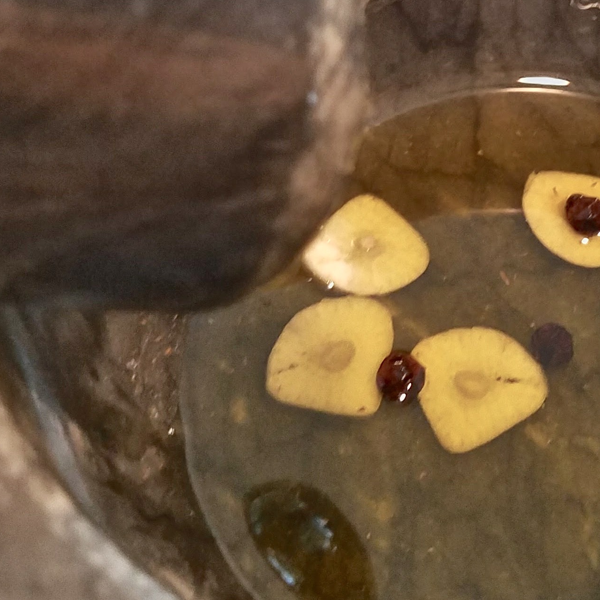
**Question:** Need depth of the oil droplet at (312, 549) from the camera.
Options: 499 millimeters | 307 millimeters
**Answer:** 307 millimeters

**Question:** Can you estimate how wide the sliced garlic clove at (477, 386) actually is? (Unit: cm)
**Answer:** 1.6 centimeters

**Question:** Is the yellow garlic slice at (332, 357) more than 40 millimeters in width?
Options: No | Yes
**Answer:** No

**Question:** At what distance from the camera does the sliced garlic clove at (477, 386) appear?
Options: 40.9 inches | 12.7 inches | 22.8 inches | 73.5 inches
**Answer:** 12.7 inches

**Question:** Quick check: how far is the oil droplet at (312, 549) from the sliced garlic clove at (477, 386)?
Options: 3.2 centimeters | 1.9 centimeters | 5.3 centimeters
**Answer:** 3.2 centimeters

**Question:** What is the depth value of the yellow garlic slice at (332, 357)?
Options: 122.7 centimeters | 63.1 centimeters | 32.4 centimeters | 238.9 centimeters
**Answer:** 32.4 centimeters

